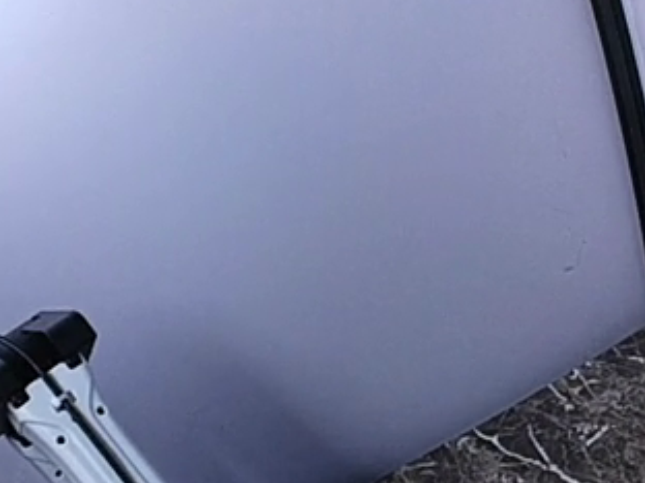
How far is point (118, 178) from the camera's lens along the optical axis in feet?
2.358

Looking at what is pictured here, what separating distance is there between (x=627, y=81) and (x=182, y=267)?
1.999 feet

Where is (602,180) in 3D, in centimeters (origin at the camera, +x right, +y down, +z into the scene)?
(37.8, -8.7, 90.8)

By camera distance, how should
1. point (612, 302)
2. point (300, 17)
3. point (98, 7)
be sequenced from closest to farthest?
point (98, 7) → point (300, 17) → point (612, 302)

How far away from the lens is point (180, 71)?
71.5 centimetres

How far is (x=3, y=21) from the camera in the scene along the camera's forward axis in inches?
25.40

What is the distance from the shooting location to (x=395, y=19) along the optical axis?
2.539 feet

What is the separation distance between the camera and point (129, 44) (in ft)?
2.271

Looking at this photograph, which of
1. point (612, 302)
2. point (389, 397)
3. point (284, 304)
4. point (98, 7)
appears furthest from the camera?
point (612, 302)

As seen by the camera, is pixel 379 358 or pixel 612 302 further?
pixel 612 302

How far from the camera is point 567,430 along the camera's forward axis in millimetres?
783

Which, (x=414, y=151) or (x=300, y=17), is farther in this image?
(x=414, y=151)

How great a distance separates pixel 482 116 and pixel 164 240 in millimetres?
400

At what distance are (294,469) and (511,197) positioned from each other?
438mm

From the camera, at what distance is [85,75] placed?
0.685 metres

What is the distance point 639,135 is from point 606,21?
162 mm

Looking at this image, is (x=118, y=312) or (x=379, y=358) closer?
(x=118, y=312)

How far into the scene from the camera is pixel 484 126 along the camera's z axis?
83.7 cm

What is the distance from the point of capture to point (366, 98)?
0.784m

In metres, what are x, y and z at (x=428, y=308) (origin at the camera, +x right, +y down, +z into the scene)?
(0.131, 0.083, 0.864)

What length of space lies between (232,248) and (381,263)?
0.586 ft

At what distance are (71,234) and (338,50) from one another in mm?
347

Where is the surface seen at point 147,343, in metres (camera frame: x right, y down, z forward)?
(-0.194, 0.111, 0.764)
